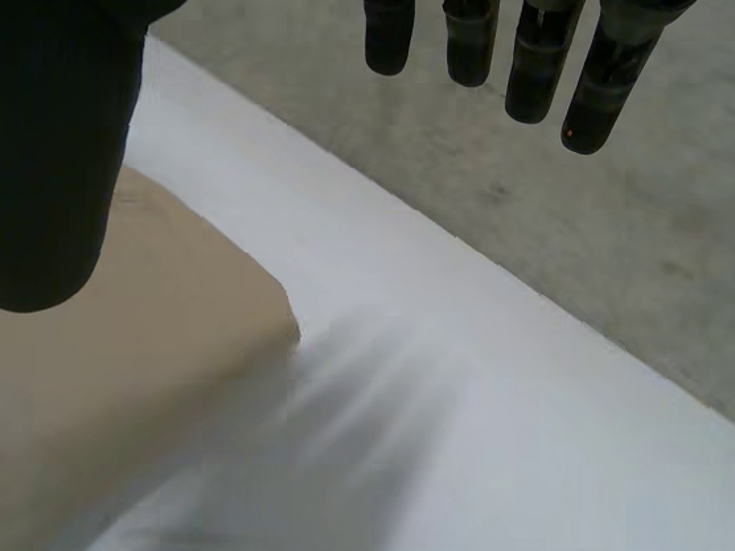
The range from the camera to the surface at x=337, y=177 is 61.8 centimeters.
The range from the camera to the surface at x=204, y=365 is 26.7 centimeters.
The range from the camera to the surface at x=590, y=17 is 52.8 centimeters.
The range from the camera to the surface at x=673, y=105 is 52.0 centimeters.
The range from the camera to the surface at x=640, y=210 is 55.7 centimeters.
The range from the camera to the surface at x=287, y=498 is 22.8 centimeters.
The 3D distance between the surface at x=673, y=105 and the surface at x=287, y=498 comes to 52.6 centimeters.
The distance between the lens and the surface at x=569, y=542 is 28.7 centimeters.
